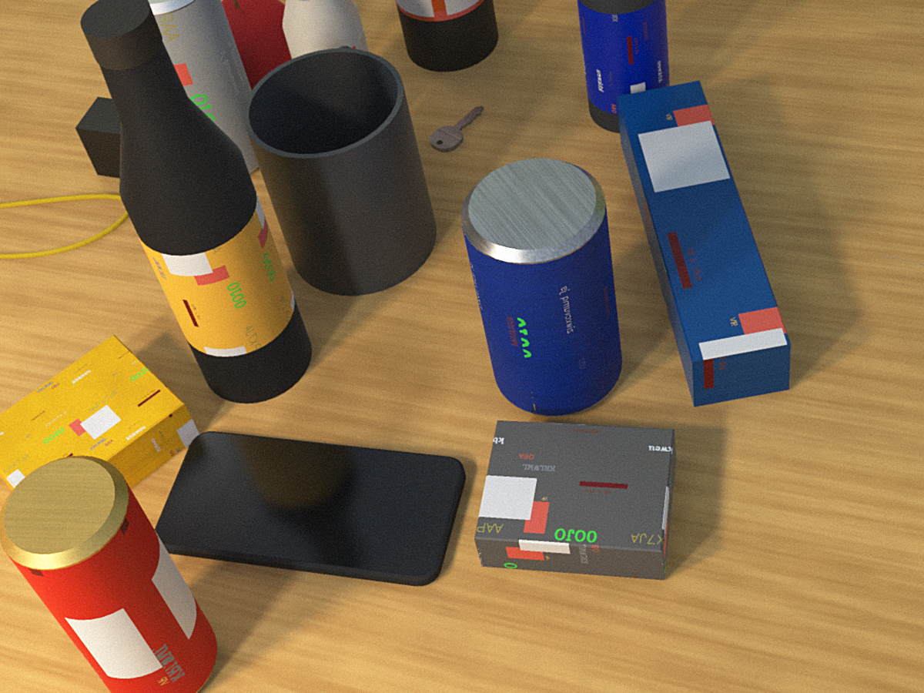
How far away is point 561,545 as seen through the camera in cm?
64.5

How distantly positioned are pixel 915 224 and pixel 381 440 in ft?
1.007

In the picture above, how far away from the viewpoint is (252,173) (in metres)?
0.872

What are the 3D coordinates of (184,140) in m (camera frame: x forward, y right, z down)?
(0.637, -0.123, -0.091)

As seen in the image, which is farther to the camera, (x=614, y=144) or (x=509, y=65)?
(x=509, y=65)

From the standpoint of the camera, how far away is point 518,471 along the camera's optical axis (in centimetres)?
67.2

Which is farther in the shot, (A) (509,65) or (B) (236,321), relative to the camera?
(A) (509,65)

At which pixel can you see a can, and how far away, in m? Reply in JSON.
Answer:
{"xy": [107, 577], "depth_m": 0.565}

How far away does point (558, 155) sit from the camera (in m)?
0.842

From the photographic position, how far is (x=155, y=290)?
821 millimetres

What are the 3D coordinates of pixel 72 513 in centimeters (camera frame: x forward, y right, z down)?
(56.0, -15.2, 6.5)

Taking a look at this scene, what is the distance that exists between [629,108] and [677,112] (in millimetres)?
27

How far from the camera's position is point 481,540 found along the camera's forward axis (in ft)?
2.143

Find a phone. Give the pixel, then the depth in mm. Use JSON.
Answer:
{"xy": [313, 507], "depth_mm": 699}

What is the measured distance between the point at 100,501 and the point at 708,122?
40.0cm

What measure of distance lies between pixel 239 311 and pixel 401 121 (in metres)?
0.129

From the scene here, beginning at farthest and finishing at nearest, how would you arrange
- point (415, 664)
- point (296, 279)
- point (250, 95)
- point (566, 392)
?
point (296, 279) → point (250, 95) → point (566, 392) → point (415, 664)

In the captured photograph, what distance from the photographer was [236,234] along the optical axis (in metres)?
0.673

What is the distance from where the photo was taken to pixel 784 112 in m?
0.836
